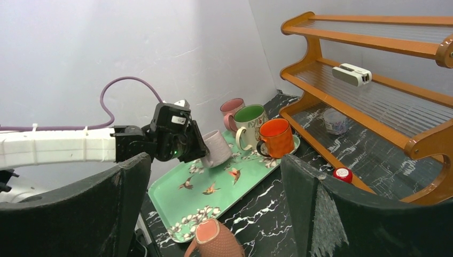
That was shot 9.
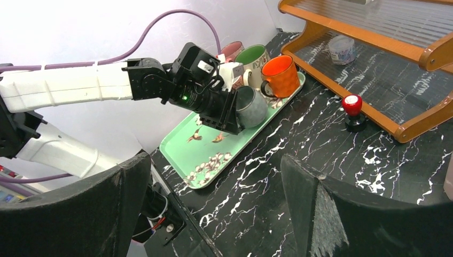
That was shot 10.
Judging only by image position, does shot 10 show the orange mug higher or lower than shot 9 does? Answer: Higher.
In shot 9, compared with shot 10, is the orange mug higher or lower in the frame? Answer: Lower.
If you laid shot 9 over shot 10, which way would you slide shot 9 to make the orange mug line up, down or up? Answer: Up.
